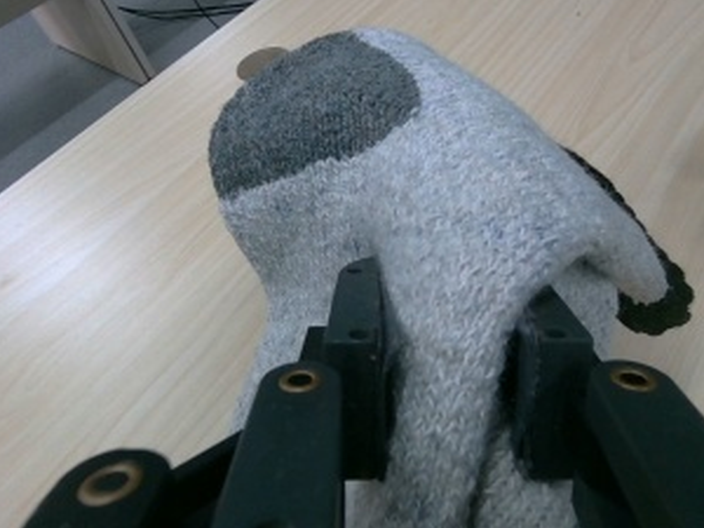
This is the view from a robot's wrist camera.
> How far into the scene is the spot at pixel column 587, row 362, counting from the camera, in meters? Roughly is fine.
I'd say 0.07 meters.
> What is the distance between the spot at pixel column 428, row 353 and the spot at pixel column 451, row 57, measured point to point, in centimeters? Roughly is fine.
Close to 36 centimeters.
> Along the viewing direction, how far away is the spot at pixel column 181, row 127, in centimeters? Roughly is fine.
Maybe 41 centimeters.
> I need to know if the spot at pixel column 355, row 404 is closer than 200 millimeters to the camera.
Yes
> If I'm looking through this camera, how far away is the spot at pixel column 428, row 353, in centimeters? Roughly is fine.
The depth is 8 centimeters.
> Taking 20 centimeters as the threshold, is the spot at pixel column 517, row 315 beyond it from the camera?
No
